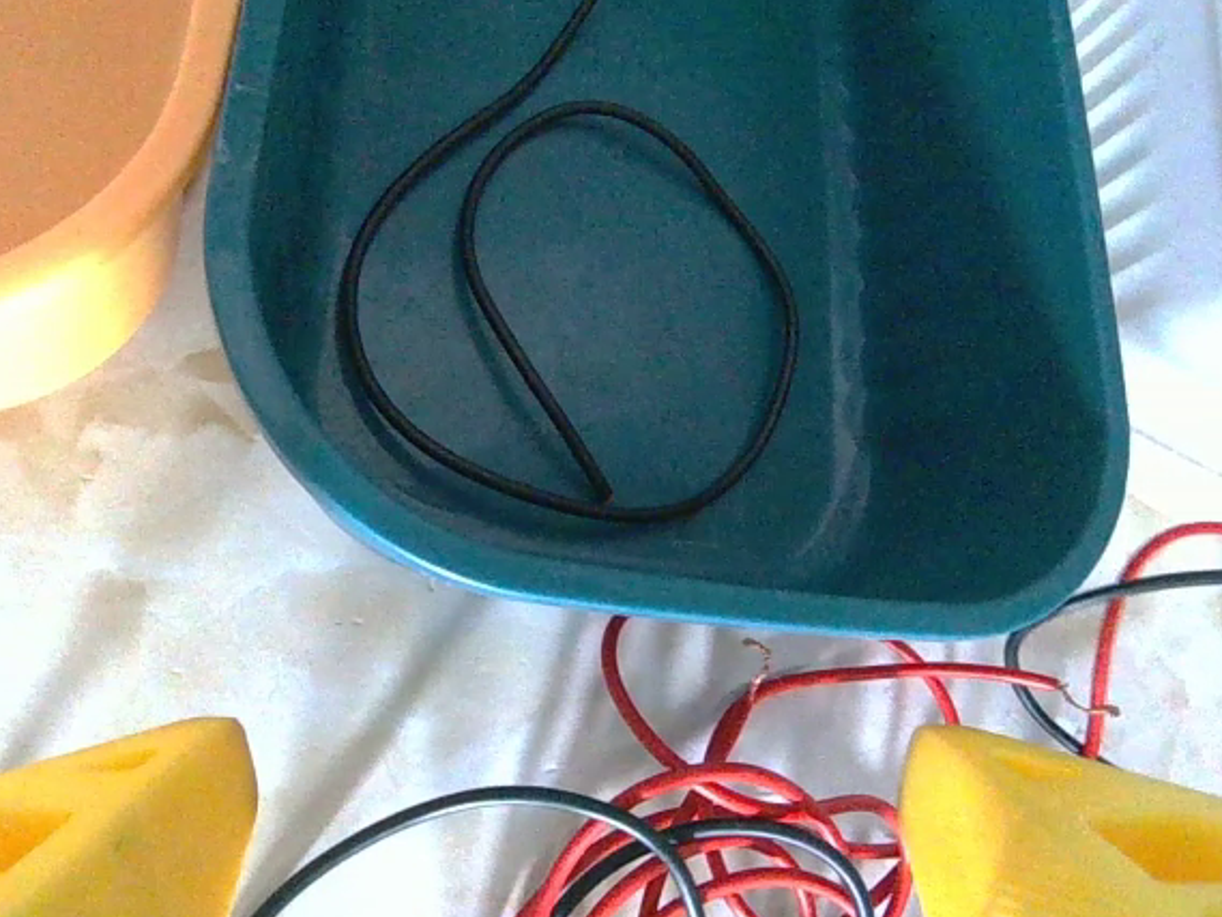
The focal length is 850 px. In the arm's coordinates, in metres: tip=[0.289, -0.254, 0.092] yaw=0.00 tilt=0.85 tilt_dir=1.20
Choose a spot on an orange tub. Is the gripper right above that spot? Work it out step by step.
Orange tub: at (61, 59)
Where the gripper would land: (421, 751)
Gap right in the image ~ -0.083 m
Gap up in the image ~ 0.132 m
Image right, in the arm's axes = (cos(yaw), sin(yaw)) = (cos(0.00), sin(0.00)) = (1.000, 0.000)
Image up, in the arm's axes = (-sin(yaw), cos(yaw)) = (0.000, 1.000)
Move = gap right * image right + gap up * image up = -0.083 * (1.000, 0.000) + 0.132 * (0.000, 1.000) = (-0.083, 0.132) m
Target = tip + move = (0.289, -0.254) + (-0.083, 0.132) = (0.206, -0.122) m
Distance to move = sqrt((-0.083)**2 + 0.132**2) = 0.156 m
Lined up (within 0.02 m)? 0.156 >= 0.02, so no
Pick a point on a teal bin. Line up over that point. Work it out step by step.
Teal bin: at (873, 86)
Where the gripper would land: (421, 751)
Gap right in the image ~ 0.112 m
Gap up in the image ~ 0.177 m
Image right, in the arm's axes = (cos(yaw), sin(yaw)) = (cos(0.00), sin(0.00)) = (1.000, 0.000)
Image up, in the arm's axes = (-sin(yaw), cos(yaw)) = (0.000, 1.000)
Move = gap right * image right + gap up * image up = 0.112 * (1.000, 0.000) + 0.177 * (0.000, 1.000) = (0.112, 0.177) m
Target = tip + move = (0.289, -0.254) + (0.112, 0.177) = (0.401, -0.077) m
Distance to move = sqrt(0.112**2 + 0.177**2) = 0.209 m
Lined up to begin with (within 0.02 m)? 0.209 >= 0.02, so no
